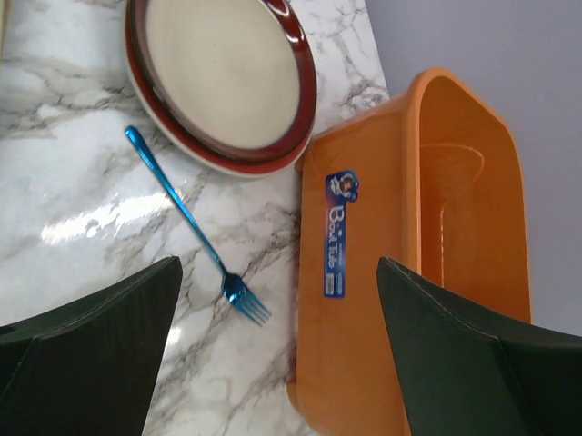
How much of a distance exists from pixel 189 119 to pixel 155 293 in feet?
0.69

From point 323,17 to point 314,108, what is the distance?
176 mm

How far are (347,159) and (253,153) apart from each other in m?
0.09

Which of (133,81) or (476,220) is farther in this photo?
(476,220)

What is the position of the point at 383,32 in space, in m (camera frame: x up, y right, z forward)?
(0.320, 0.151, 0.593)

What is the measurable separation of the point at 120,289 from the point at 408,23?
620mm

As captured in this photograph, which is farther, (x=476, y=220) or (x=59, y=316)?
(x=476, y=220)

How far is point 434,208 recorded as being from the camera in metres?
0.53

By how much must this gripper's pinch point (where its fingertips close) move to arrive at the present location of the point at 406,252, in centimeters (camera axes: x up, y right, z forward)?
(-0.4, 9.1, 11.9)

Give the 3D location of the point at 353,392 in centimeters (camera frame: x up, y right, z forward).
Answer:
(-14.7, 5.1, 30.5)

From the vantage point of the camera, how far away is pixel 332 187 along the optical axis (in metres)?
0.35

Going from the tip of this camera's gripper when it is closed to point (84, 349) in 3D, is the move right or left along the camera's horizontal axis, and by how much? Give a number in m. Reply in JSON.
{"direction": "left", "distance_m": 0.043}

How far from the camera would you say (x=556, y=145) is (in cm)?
48.2

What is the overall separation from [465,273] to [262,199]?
1.025 feet

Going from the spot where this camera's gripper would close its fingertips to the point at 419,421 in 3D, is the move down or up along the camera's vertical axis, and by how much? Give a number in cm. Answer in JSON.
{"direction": "down", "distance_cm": 3.9}

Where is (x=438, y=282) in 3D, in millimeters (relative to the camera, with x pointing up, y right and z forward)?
(-89, 213, 520)

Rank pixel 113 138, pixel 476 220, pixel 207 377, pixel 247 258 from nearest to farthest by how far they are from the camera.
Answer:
pixel 113 138, pixel 207 377, pixel 247 258, pixel 476 220

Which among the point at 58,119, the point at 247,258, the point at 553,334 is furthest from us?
the point at 247,258

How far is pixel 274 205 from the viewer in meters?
0.39

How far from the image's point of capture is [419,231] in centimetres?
27.1

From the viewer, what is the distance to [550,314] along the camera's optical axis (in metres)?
0.55

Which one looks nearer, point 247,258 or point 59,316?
point 59,316

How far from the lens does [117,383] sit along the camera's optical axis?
0.10 metres

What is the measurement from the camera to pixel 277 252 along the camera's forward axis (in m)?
0.39

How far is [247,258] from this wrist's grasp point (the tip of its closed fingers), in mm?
219

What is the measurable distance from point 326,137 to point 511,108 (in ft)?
1.03

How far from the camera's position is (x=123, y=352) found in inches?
3.98
